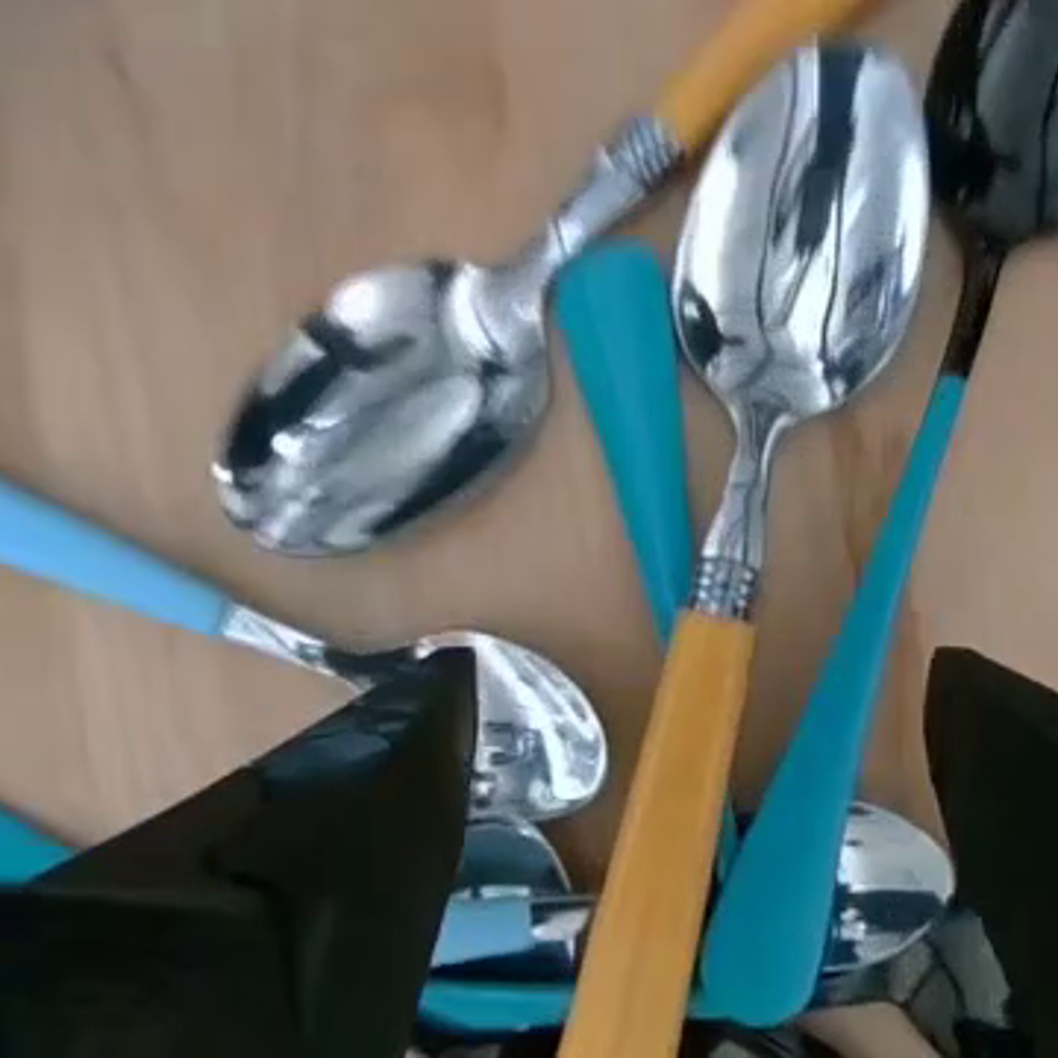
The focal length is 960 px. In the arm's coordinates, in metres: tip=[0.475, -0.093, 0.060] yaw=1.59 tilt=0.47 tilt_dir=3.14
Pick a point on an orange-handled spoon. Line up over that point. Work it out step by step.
Orange-handled spoon: at (730, 559)
Spot straight below the gripper: (675, 689)
Offset right in the picture ≈ 0.009 m
Offset up in the picture ≈ 0.021 m
Picture right, in the arm's axes = (cos(yaw), sin(yaw)) = (cos(1.59), sin(1.59)) = (-0.019, 1.000)
Picture up, in the arm's axes = (-sin(yaw), cos(yaw)) = (-1.000, -0.019)
Move = offset right × picture right + offset up × picture up = 0.009 × (-0.019, 1.000) + 0.021 × (-1.000, -0.019) = (-0.021, 0.009) m
New position = tip + move = (0.475, -0.093) + (-0.021, 0.009) = (0.454, -0.084) m
Length of the move = √((-0.021)² + 0.009²) = 0.023 m
Lined up already (within 0.02 m)? 0.023 ≥ 0.02, so no
